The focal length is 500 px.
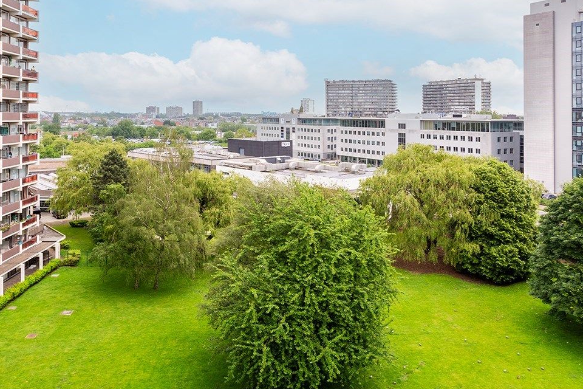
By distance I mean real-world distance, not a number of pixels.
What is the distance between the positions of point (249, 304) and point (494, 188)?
26406mm

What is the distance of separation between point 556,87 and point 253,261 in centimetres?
6723

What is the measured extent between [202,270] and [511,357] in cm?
2425

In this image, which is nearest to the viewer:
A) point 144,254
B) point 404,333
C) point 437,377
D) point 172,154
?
point 437,377

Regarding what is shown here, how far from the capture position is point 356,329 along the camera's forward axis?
71.1ft

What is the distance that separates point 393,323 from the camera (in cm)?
3141

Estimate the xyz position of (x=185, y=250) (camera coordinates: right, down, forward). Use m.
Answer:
(-7.70, 4.06, 36.20)

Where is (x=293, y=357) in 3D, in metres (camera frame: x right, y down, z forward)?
(0.07, 6.55, 20.29)

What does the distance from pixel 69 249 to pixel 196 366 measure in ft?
88.0

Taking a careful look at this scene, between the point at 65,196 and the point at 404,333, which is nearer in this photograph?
the point at 404,333

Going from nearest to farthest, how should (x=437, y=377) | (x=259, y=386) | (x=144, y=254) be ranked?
(x=259, y=386), (x=437, y=377), (x=144, y=254)

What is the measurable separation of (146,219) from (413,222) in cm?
2127

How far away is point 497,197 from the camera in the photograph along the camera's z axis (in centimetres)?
3968

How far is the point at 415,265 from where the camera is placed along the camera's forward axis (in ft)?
145

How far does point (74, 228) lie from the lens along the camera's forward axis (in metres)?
57.9

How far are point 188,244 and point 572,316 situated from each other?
2498 centimetres

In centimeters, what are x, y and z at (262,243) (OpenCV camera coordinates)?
(-143, 233, 2398)

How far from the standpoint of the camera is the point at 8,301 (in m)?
34.2

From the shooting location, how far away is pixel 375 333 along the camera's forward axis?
22.2m

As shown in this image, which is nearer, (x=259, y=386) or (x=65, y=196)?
(x=259, y=386)

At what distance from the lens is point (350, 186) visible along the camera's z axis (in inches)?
2199

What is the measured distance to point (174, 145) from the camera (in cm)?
4420
